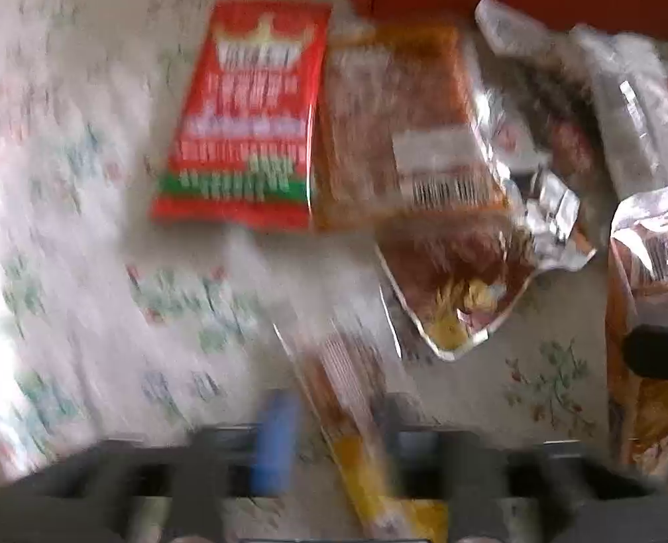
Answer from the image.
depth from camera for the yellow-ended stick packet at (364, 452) Its depth is about 0.147 metres.
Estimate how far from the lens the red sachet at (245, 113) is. Around 0.179 metres.
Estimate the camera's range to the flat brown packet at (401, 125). The depth is 0.180 metres.
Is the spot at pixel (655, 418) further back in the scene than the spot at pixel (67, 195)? No
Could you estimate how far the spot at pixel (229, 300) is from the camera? I'd say 0.185 metres.
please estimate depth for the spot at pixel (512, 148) The depth is 0.203 metres.
